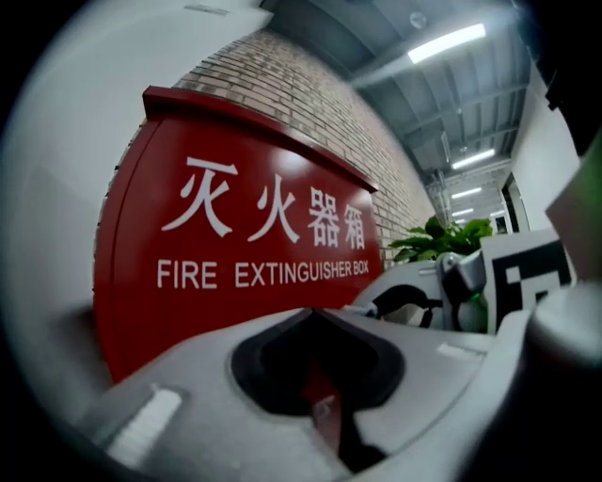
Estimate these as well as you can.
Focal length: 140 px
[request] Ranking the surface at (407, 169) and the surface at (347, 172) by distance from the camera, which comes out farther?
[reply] the surface at (407, 169)
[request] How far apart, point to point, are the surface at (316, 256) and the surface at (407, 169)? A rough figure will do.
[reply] 2365 mm
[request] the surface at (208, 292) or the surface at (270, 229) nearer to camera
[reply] the surface at (208, 292)
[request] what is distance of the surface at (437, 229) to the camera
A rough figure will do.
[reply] 427 mm
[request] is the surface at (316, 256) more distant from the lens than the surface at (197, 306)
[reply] yes
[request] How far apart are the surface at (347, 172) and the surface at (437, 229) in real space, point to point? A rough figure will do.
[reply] 497 mm
